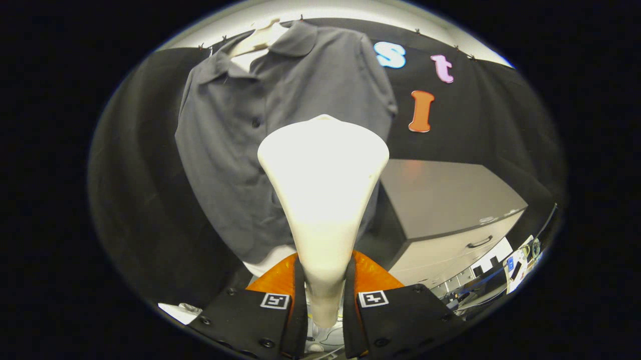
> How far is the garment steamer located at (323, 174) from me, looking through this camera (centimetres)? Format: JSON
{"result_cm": 9}
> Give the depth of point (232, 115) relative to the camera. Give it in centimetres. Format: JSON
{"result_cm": 23}
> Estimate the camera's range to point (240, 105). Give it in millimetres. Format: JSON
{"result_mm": 223}
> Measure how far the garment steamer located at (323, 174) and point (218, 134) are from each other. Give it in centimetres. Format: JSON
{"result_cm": 27}
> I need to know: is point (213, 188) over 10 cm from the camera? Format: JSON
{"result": true}
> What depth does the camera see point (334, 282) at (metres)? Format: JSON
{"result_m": 0.10}
